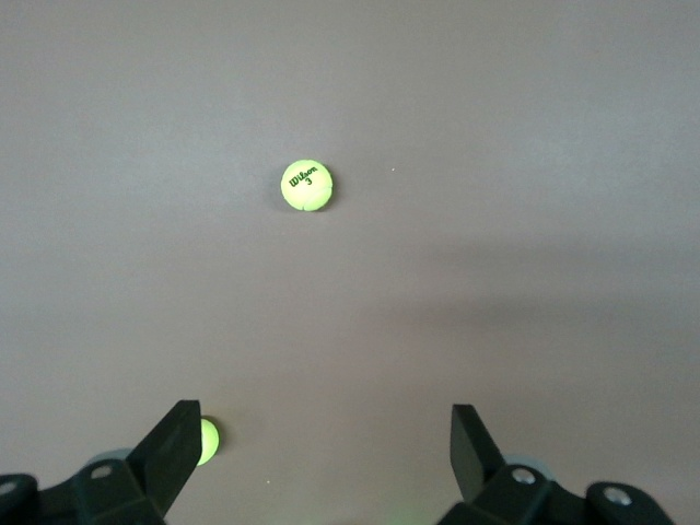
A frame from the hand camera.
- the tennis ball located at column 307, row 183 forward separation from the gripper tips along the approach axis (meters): 0.40
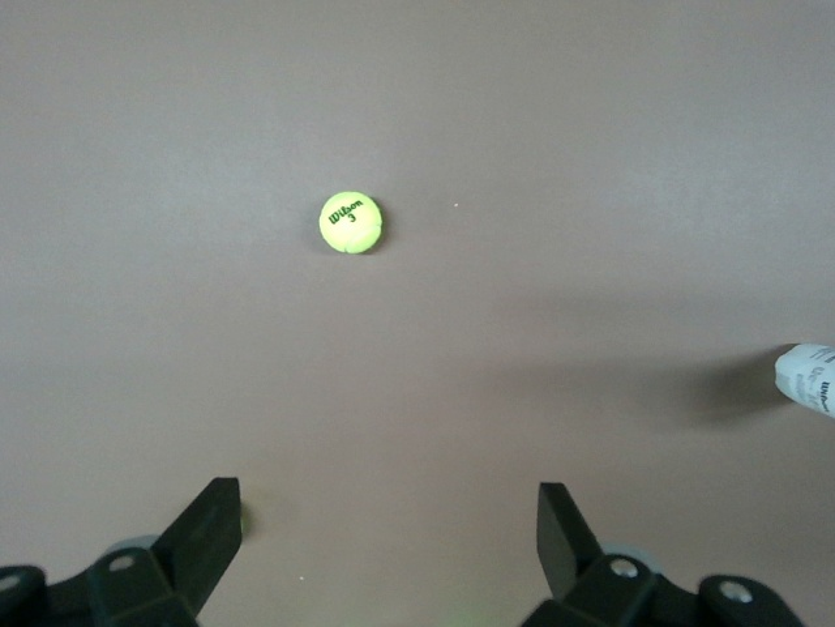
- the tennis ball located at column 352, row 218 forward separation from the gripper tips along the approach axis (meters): 0.39
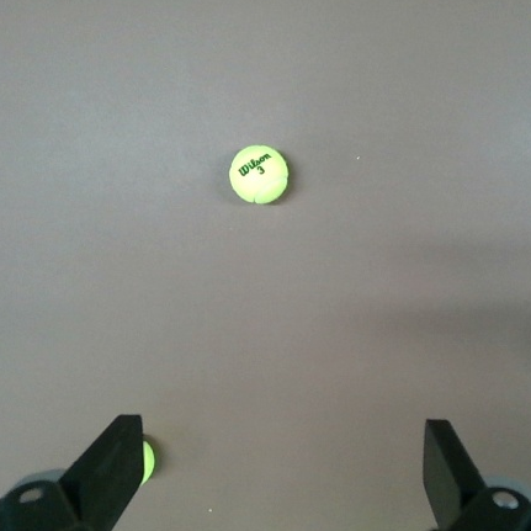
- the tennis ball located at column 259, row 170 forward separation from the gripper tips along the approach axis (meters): 0.39
